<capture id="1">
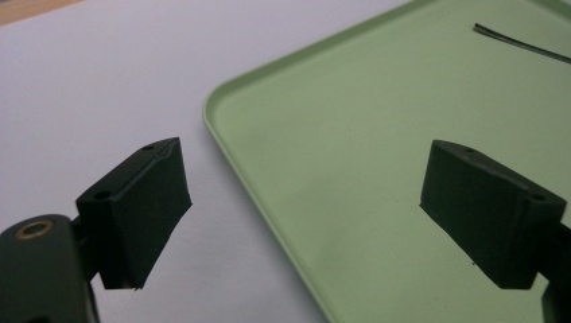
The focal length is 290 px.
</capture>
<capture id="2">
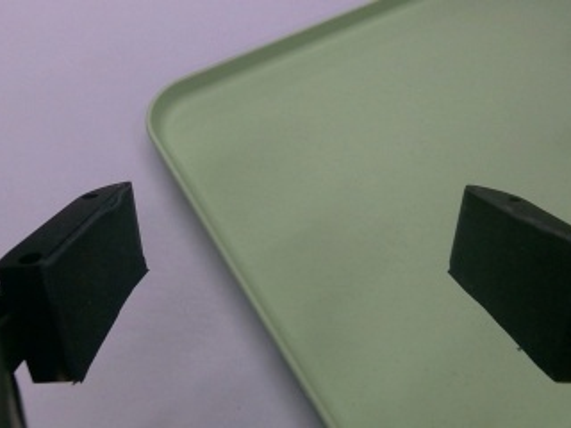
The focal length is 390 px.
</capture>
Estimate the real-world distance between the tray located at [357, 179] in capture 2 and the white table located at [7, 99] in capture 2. ~22.9 cm
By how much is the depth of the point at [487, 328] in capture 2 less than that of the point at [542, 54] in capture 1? 9.5 cm
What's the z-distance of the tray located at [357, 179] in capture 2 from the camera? ~22.4 cm
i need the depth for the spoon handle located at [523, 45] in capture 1 ~28.7 cm
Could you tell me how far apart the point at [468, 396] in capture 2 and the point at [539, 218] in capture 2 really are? ~12.4 cm
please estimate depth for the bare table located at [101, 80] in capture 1 ~27.1 cm
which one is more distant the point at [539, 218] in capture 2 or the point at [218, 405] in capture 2 The point at [218, 405] in capture 2
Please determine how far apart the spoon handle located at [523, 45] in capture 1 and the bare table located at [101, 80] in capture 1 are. ~40.9 cm
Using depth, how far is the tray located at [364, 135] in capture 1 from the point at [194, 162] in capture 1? ~13.5 cm
